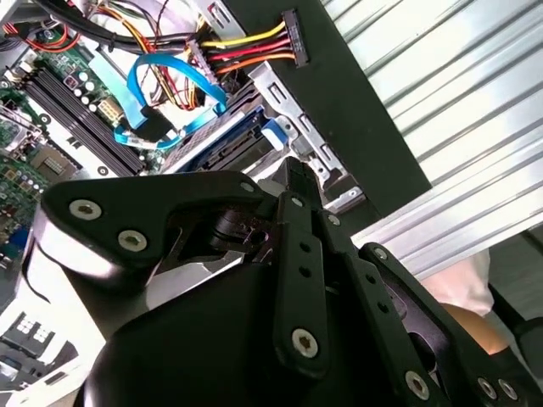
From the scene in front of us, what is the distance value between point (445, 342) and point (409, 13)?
1.053 feet

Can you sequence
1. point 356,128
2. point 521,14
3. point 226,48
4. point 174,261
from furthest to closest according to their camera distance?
point 521,14
point 356,128
point 226,48
point 174,261

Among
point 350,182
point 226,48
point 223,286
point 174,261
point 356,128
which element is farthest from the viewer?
point 350,182

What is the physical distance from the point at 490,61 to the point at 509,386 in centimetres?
35.4

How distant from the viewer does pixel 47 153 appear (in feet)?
1.196

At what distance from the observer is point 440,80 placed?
0.347 metres

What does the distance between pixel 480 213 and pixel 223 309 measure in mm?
453

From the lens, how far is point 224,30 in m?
0.167

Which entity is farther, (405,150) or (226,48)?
(405,150)

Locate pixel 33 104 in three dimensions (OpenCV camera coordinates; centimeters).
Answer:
(-24.3, -10.0, 34.0)

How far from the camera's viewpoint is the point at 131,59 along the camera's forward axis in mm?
328

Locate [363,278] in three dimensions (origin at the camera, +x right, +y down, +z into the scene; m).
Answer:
(0.026, 0.021, 0.093)

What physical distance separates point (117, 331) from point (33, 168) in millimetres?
405

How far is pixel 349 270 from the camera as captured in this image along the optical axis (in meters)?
0.096

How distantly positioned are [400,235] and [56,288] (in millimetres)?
433

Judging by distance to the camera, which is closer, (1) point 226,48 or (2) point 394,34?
(1) point 226,48

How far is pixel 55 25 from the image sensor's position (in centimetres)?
29.1

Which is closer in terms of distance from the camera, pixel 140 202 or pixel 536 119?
pixel 140 202

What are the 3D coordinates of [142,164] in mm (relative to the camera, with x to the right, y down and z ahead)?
(-139, -41, 366)

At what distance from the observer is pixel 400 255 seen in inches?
18.09

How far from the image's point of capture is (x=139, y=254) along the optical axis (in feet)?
0.228

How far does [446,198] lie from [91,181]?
1.398 ft

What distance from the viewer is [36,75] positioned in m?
0.319
